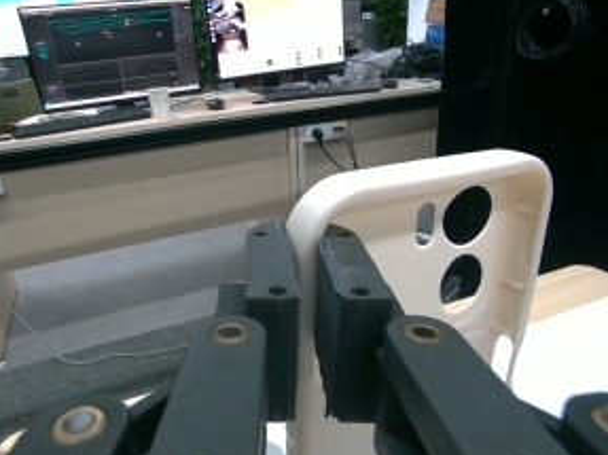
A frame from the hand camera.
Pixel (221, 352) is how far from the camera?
It's 6.6cm away.
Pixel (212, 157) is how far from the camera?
It's 161.3cm away.
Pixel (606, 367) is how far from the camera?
It's 48.9cm away.
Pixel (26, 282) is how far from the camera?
It's 201.3cm away.
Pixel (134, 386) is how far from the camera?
It's 139.6cm away.
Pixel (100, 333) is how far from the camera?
It's 166.1cm away.
